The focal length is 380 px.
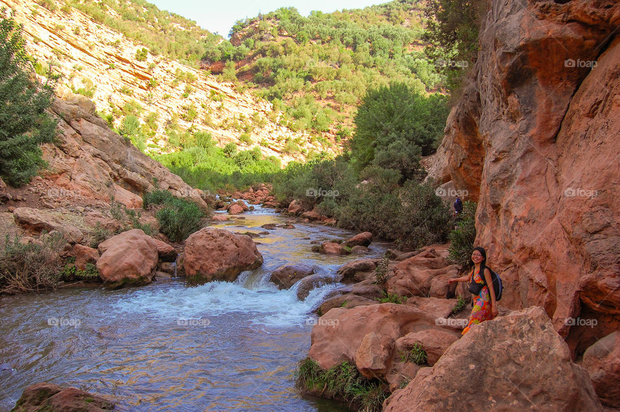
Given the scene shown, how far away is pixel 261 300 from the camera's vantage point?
796 centimetres

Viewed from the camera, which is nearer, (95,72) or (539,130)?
(539,130)

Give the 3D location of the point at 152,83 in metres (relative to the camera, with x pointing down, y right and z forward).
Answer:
(-13.03, -16.74, 40.09)

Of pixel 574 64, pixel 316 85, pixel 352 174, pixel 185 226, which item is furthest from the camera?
pixel 316 85

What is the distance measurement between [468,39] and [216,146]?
31.8 meters

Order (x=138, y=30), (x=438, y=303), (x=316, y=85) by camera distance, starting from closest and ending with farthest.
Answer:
(x=438, y=303)
(x=138, y=30)
(x=316, y=85)

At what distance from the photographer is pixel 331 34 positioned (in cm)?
7506

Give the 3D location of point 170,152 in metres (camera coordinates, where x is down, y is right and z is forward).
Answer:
(-5.02, -12.97, 35.09)

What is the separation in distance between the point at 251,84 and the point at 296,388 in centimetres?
6179

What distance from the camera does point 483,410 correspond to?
98.2 inches

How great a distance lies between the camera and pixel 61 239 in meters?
8.24

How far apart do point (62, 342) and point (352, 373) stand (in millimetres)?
4280

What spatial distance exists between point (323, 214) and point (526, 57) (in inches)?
551

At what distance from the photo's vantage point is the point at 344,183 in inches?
738

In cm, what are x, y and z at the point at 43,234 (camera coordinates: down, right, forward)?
(61, -569, 804)

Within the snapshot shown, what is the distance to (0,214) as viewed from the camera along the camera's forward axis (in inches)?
327

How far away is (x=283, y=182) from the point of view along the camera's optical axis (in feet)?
82.3

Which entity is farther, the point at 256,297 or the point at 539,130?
the point at 256,297

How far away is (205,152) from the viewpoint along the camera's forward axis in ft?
119

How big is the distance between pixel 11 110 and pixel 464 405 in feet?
37.8

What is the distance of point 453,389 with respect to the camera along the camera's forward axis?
8.64 feet

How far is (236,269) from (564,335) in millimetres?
6886

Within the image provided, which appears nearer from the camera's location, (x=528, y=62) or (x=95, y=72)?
(x=528, y=62)
